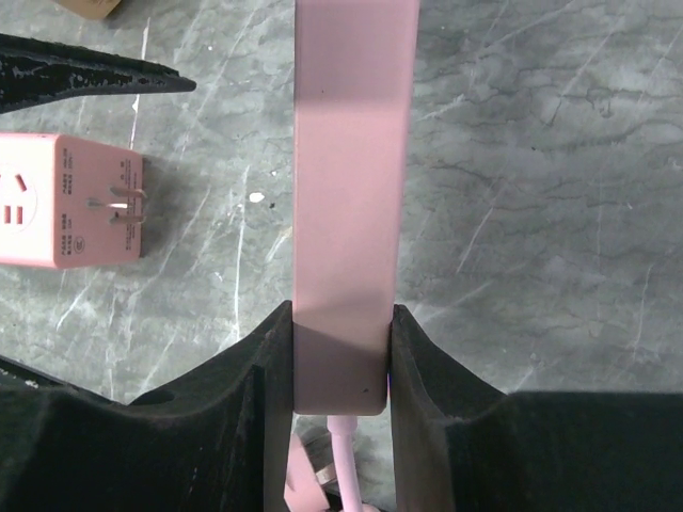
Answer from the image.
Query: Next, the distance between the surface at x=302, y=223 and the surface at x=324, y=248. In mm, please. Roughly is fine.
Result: 8 mm
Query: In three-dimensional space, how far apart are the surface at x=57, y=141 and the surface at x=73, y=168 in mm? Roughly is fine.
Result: 13 mm
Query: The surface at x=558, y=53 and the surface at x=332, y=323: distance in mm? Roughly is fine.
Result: 146 mm
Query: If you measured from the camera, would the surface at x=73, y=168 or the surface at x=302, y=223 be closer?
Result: the surface at x=302, y=223
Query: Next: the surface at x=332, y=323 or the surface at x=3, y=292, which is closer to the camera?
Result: the surface at x=332, y=323
